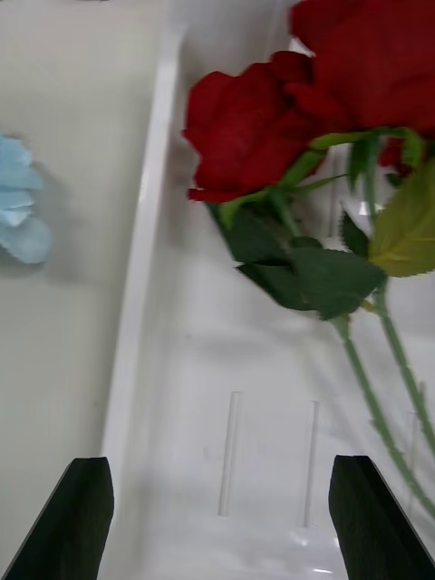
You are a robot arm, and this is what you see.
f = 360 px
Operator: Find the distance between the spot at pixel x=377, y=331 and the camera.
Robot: about 22.1cm
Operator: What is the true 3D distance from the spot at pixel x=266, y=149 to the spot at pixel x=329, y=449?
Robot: about 17.5cm
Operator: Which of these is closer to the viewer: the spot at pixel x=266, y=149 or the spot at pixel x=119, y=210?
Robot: the spot at pixel x=266, y=149
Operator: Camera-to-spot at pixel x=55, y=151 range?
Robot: about 25.4cm
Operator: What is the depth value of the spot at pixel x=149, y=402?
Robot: about 22.0cm
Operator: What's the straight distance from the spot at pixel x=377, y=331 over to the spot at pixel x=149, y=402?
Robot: about 14.8cm
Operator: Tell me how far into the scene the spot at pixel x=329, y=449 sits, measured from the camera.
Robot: about 21.4cm
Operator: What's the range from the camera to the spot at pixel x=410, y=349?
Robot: about 21.9cm
